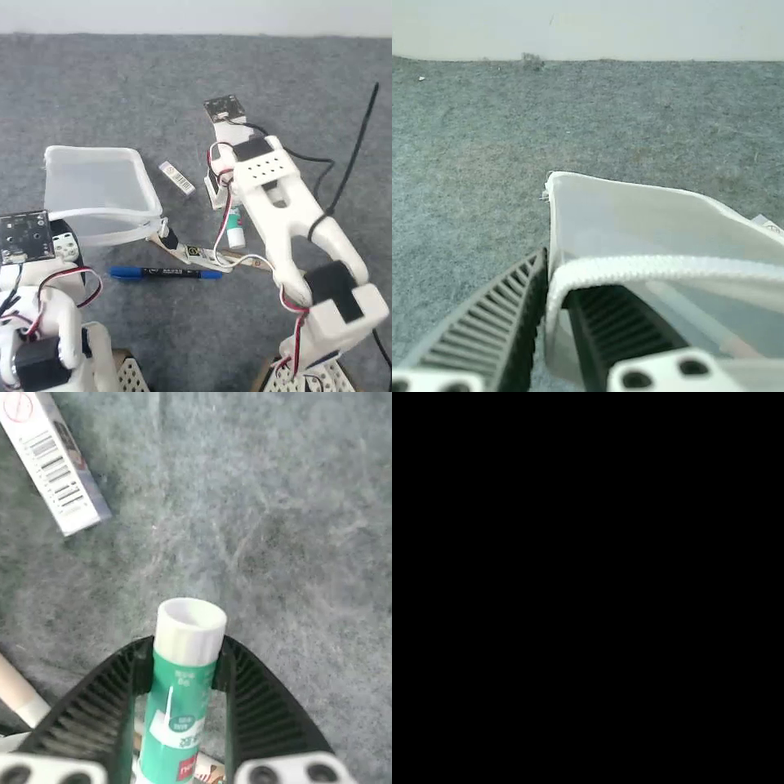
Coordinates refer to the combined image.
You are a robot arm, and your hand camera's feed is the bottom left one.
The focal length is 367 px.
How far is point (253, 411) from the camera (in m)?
0.141
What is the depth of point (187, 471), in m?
0.146
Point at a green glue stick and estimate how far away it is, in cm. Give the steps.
Pixel: (180, 711)
Opposite edges: (151, 689), (208, 696)
Size in pixels = sqrt((208 - 151)**2 + (696 - 689)**2) = 57 px
Physical size ~ 1.9 cm
Depth = focal length * physical size / size in pixels = 367 * 1.9 / 57 = 12.2 cm
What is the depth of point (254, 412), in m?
0.141
